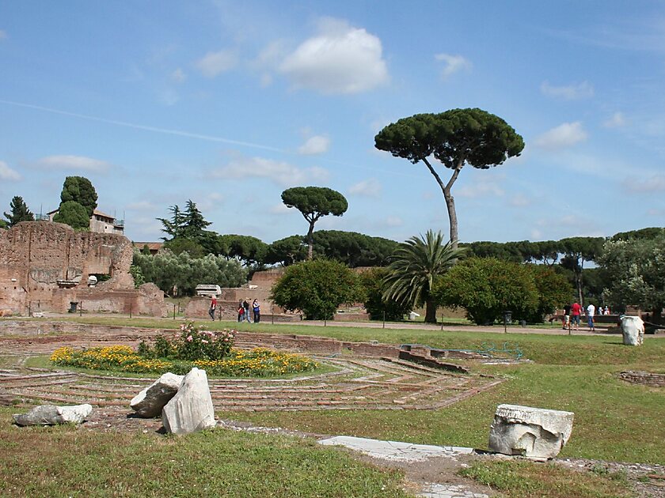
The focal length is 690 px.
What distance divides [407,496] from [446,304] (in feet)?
81.2

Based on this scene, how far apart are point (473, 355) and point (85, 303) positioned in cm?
2664

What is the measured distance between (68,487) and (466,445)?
442 cm

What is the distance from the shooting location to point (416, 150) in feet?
146

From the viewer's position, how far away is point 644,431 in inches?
369

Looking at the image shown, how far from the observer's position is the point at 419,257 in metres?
31.6

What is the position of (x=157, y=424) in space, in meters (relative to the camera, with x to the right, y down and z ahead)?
(-2.00, 2.01, 8.03)

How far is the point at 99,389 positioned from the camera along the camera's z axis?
11517 mm

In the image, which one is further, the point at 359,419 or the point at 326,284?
the point at 326,284

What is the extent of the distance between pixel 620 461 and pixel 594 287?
199 feet

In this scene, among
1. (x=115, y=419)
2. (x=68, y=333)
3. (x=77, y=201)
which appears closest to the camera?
(x=115, y=419)

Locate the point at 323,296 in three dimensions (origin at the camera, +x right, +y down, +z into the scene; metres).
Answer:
(-0.41, 2.19, 32.27)

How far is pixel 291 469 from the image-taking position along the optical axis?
19.6 ft

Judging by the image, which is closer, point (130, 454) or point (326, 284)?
point (130, 454)

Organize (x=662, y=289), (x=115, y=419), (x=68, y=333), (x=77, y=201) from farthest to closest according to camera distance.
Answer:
1. (x=77, y=201)
2. (x=662, y=289)
3. (x=68, y=333)
4. (x=115, y=419)

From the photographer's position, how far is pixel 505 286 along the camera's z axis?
28.9 metres

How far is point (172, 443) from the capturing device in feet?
22.7

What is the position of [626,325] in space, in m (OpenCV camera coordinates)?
(8.58, 2.23, 19.69)

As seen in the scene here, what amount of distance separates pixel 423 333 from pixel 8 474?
60.4ft

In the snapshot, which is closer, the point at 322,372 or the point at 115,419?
the point at 115,419

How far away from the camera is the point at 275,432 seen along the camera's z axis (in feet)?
25.2

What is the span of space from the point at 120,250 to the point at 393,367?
34992 millimetres

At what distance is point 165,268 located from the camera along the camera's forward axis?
5261 centimetres
